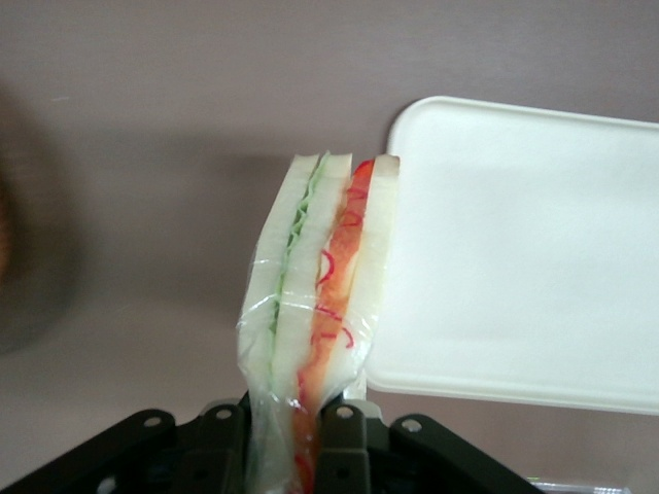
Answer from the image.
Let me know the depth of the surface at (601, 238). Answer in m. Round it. 0.34
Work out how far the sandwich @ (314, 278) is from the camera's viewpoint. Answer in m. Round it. 0.13
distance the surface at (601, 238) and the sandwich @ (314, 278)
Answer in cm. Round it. 31
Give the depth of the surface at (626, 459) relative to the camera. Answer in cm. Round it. 43
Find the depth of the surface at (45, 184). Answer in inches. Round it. 13
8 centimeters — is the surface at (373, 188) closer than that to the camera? No.
